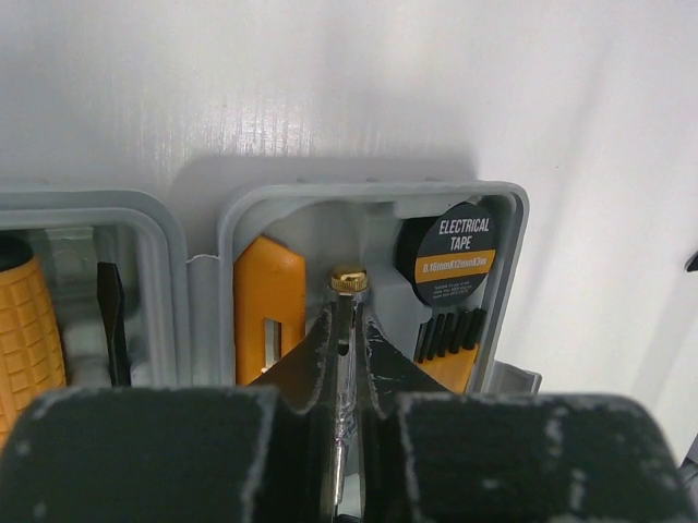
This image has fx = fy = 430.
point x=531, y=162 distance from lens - 18.8 cm
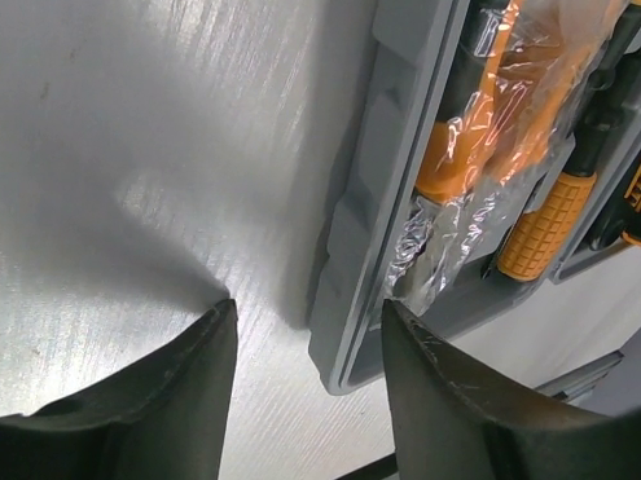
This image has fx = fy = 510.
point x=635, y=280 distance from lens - 49.1 cm
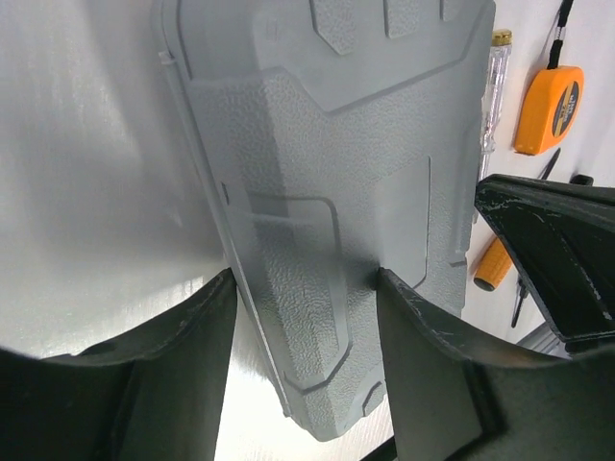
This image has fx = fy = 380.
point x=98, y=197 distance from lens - 12.1 cm
